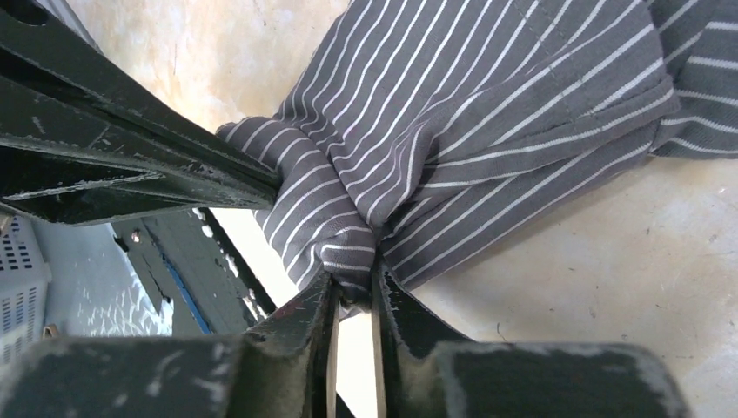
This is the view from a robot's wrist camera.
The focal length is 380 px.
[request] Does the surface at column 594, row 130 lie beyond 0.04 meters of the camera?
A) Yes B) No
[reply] A
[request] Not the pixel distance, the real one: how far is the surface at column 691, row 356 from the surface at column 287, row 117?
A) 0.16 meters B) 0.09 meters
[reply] A
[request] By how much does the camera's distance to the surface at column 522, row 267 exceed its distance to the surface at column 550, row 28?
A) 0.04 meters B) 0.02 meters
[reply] B
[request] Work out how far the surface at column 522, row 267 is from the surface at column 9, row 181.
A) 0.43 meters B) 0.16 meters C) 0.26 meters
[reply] B
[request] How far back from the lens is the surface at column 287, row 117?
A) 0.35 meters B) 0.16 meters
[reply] B
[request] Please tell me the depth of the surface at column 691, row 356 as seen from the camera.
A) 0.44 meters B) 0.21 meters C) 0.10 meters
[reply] C
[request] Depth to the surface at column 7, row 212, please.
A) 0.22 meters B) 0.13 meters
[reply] B
